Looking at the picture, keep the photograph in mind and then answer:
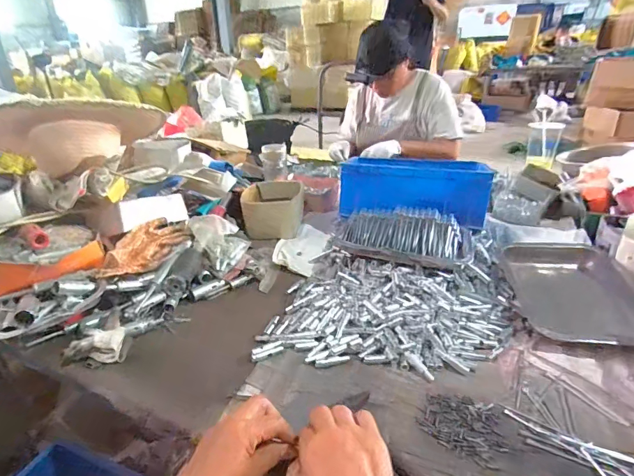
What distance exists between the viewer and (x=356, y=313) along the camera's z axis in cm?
65.4

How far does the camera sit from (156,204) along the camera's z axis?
31.73 inches

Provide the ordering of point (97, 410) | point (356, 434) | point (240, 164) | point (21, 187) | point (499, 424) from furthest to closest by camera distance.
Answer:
point (240, 164)
point (97, 410)
point (21, 187)
point (499, 424)
point (356, 434)

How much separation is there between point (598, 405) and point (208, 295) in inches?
23.71

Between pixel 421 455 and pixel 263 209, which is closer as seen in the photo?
pixel 421 455

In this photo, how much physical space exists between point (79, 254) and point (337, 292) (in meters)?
0.461

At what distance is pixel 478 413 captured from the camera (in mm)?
513

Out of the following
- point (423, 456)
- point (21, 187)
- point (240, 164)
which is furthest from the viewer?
point (240, 164)

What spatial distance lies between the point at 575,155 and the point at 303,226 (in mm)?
798

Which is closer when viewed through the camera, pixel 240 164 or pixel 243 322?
pixel 243 322

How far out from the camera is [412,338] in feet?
2.014

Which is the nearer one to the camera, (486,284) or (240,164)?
(486,284)

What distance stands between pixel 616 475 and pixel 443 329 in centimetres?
24.3

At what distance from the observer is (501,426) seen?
49.9cm

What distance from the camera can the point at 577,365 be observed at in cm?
58.9

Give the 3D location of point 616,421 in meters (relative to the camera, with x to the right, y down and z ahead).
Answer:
(0.358, 0.221, 0.516)

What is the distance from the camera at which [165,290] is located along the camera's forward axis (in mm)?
693

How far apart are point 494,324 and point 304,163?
103.8 cm

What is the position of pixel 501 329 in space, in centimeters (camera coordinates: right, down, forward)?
(28.7, 14.3, 65.4)

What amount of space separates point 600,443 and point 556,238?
0.498 metres

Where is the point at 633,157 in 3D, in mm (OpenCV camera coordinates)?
(688, -176, 941)

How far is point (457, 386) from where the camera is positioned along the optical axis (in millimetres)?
554

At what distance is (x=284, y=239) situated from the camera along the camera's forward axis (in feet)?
3.099
